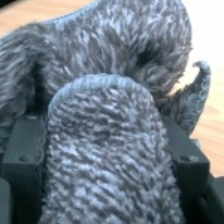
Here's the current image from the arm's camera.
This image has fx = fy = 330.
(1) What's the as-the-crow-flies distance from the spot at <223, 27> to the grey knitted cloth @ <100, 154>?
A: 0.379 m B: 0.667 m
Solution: A
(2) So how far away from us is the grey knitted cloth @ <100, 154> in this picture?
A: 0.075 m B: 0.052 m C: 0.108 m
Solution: A
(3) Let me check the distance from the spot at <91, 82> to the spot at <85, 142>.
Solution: 0.017 m
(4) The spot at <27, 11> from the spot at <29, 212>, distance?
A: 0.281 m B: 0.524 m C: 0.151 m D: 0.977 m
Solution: B
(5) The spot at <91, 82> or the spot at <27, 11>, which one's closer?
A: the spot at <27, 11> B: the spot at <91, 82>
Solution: B
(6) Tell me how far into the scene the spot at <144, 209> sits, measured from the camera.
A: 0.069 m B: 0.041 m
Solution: A
